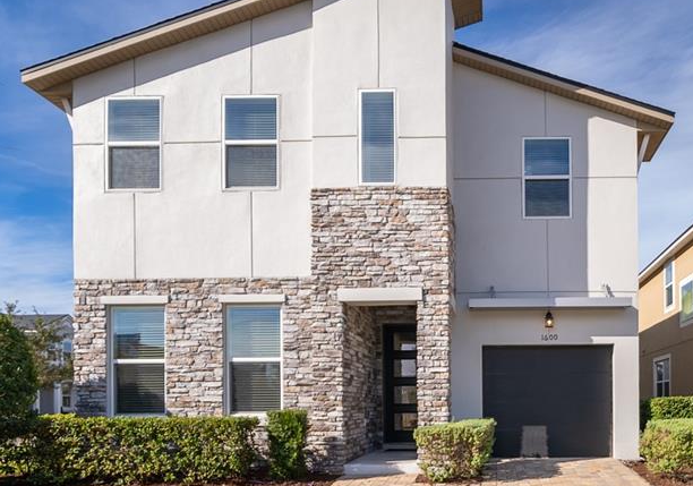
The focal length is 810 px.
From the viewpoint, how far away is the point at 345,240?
12.7 metres

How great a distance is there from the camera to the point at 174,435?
11399 mm

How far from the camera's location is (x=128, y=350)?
43.3 feet

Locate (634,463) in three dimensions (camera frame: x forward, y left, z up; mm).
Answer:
(13274, -4760, -3648)

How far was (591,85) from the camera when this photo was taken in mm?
14241

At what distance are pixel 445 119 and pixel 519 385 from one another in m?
4.90

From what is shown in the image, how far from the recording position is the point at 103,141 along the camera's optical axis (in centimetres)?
1358

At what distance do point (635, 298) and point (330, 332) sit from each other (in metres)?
5.46

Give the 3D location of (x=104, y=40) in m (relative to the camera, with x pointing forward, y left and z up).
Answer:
(13.29, 3.89, 3.26)

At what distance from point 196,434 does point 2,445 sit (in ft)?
8.70

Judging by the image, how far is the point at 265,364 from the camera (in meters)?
12.9

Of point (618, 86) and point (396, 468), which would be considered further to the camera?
point (618, 86)

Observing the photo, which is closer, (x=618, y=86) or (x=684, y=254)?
(x=618, y=86)

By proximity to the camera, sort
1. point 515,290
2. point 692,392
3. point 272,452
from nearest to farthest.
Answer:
point 272,452
point 515,290
point 692,392

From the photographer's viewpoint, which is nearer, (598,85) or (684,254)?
(598,85)

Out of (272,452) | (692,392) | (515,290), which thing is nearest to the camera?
(272,452)

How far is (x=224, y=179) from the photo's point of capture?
43.7 ft

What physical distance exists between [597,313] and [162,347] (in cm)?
742

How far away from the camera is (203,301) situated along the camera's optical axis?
1301 cm

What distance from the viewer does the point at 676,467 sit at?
36.6 ft

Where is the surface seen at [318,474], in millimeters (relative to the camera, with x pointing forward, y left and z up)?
(12254, 421, -3501)

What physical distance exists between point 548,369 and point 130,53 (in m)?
8.91

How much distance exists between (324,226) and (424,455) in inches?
150
